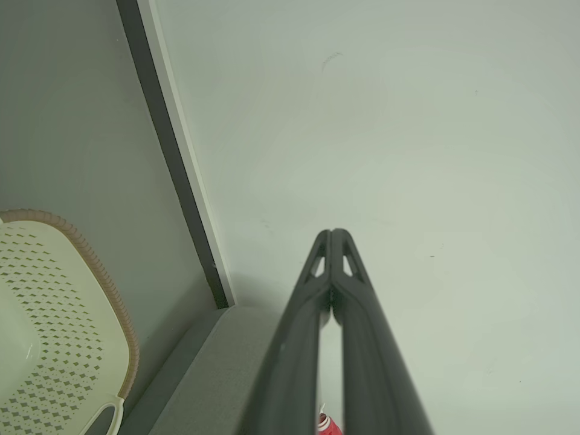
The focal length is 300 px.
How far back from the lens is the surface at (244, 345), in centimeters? Roughly 61.0cm.
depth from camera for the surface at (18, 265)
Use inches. Roughly 14.7in.
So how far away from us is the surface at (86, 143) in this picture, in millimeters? Roughly 494mm.
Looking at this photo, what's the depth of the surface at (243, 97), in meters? Roughly 0.524m.
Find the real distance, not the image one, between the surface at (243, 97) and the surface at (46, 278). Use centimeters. Roughly 38.2cm.
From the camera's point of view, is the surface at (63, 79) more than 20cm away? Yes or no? Yes.
